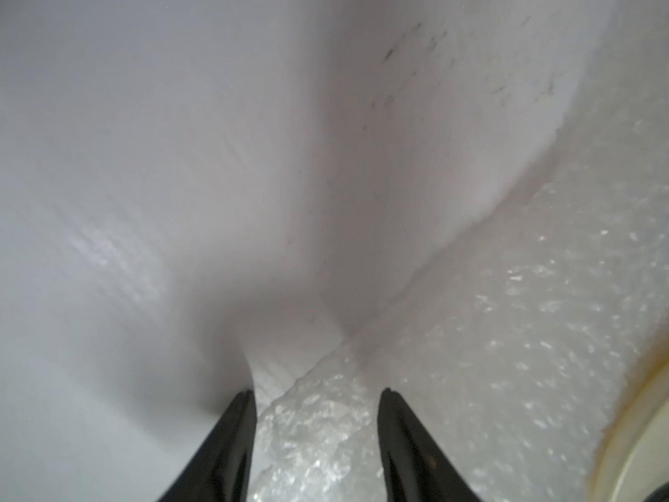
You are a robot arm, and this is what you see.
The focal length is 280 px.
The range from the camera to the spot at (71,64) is 60 mm.
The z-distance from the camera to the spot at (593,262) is 130 mm.
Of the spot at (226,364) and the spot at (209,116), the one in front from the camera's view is the spot at (209,116).
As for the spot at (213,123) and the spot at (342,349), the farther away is the spot at (342,349).
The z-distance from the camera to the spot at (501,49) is 97 mm.
